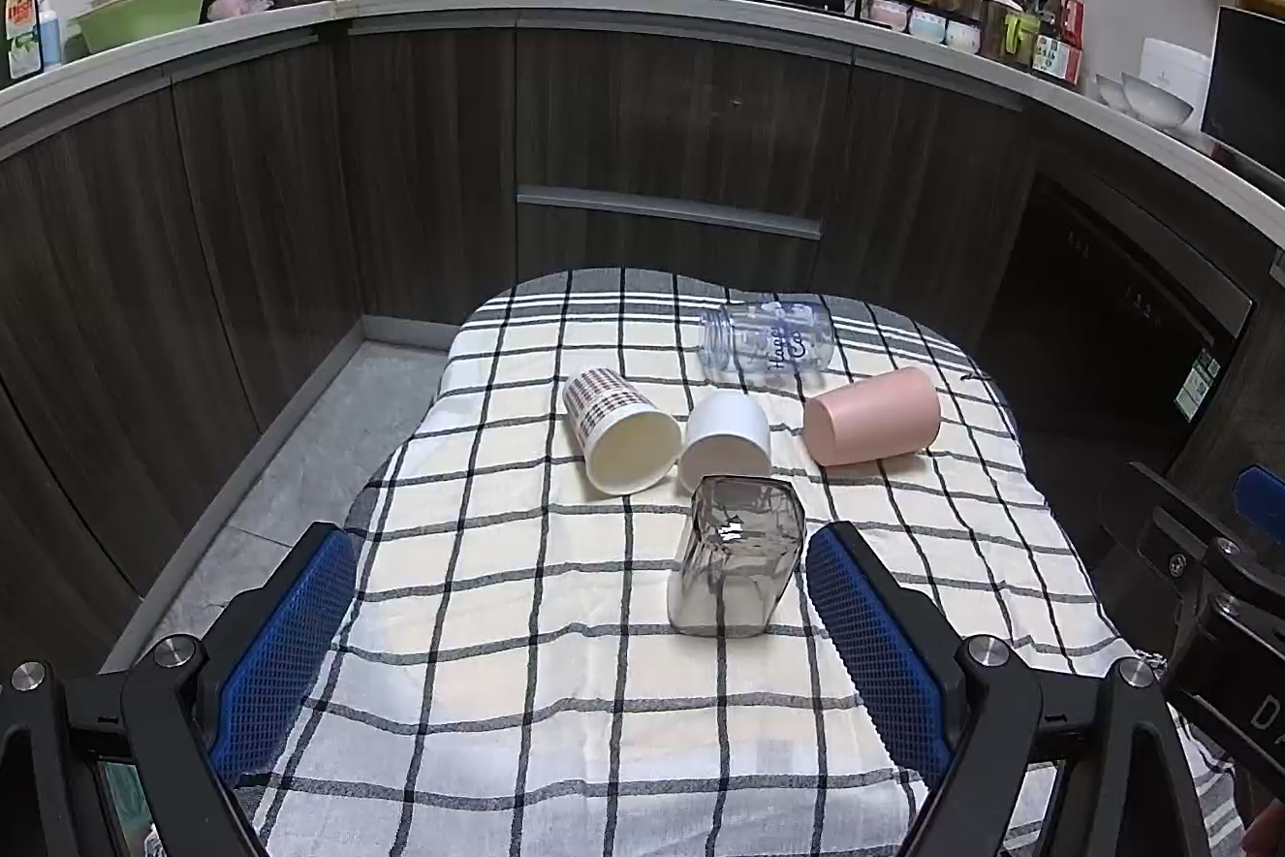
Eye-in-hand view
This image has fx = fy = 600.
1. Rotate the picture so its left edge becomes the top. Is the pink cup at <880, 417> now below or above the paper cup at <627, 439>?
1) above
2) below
2)
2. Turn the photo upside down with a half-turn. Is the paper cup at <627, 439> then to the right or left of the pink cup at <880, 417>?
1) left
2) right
2)
